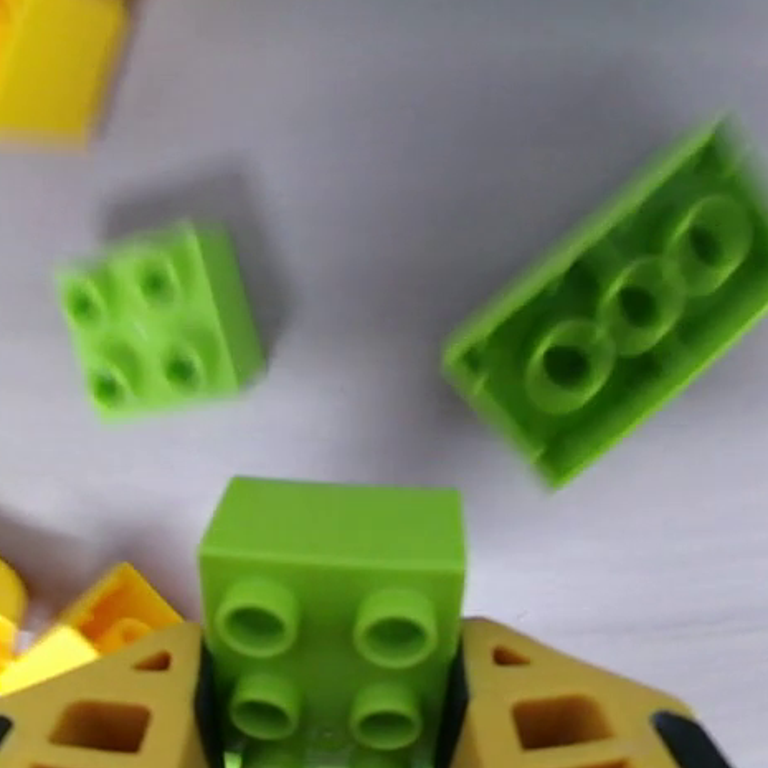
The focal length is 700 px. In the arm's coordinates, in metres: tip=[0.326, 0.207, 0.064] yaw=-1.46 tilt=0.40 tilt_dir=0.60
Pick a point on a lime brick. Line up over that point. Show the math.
Lime brick: at (334, 582)
Where the gripper would land: (357, 656)
Error right in the picture ~ -0.001 m
Error up in the picture ~ 0.021 m
Picture right, in the arm's axes = (cos(yaw), sin(yaw)) = (cos(-1.46), sin(-1.46)) = (0.111, -0.994)
Picture up, in the arm's axes = (-sin(yaw), cos(yaw)) = (0.994, 0.111)
Move = error right * picture right + error up * picture up = -0.001 * (0.111, -0.994) + 0.021 * (0.994, 0.111) = (0.021, 0.003) m
New position = tip + move = (0.326, 0.207) + (0.021, 0.003) = (0.347, 0.210) m
Length of the move = sqrt(0.021**2 + 0.003**2) = 0.021 m
Lined up already (within 0.02 m)? 0.021 >= 0.02, so no
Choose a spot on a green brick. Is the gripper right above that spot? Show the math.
Green brick: at (654, 286)
Where the gripper would land: (357, 656)
Error right in the picture ~ 0.045 m
Error up in the picture ~ 0.049 m
Picture right, in the arm's axes = (cos(yaw), sin(yaw)) = (cos(-1.46), sin(-1.46)) = (0.111, -0.994)
Picture up, in the arm's axes = (-sin(yaw), cos(yaw)) = (0.994, 0.111)
Move = error right * picture right + error up * picture up = 0.045 * (0.111, -0.994) + 0.049 * (0.994, 0.111) = (0.054, -0.039) m
New position = tip + move = (0.326, 0.207) + (0.054, -0.039) = (0.380, 0.168) m
Length of the move = sqrt(0.054**2 + (-0.039)**2) = 0.067 m
Lined up (within 0.02 m)? 0.067 >= 0.02, so no
